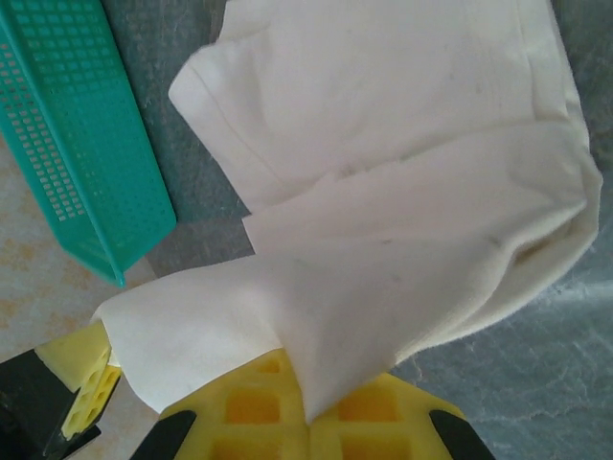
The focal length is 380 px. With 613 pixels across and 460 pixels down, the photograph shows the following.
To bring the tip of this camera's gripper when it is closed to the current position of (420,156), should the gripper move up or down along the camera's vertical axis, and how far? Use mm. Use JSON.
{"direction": "up", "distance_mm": 76}

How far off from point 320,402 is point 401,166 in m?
0.182

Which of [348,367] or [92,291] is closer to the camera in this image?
[348,367]

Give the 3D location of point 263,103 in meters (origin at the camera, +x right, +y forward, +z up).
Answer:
(-0.035, 0.279, 0.093)

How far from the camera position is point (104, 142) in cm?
40.3

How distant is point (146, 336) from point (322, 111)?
0.577 feet

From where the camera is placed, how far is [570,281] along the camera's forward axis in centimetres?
20.2

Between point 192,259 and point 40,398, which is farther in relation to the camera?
point 192,259

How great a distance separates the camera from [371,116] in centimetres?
23.4

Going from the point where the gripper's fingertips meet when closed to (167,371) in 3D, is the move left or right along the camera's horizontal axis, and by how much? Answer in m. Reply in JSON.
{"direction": "left", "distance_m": 0.069}

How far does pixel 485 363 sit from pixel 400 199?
137 millimetres

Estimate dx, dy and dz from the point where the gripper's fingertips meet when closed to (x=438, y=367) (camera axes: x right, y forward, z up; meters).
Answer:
(0.101, 0.203, -0.077)

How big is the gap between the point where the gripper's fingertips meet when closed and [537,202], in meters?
0.144

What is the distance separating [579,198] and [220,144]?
0.814 ft

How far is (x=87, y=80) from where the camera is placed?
0.384m

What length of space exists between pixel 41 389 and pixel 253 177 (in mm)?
197

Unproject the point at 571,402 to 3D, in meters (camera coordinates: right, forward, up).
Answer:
(0.163, 0.232, -0.110)

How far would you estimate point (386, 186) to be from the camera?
0.770ft

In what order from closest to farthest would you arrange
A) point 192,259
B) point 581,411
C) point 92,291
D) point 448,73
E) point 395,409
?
1. point 395,409
2. point 448,73
3. point 581,411
4. point 192,259
5. point 92,291

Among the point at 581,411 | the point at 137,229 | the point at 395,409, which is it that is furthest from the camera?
the point at 137,229

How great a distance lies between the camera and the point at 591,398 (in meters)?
0.222

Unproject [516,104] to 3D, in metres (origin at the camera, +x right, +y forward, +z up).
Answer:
(0.100, 0.179, 0.059)

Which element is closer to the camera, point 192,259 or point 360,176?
point 360,176

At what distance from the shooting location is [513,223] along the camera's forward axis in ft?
0.581

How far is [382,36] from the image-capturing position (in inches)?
8.34

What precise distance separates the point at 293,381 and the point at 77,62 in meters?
0.428

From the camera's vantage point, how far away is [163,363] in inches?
7.09
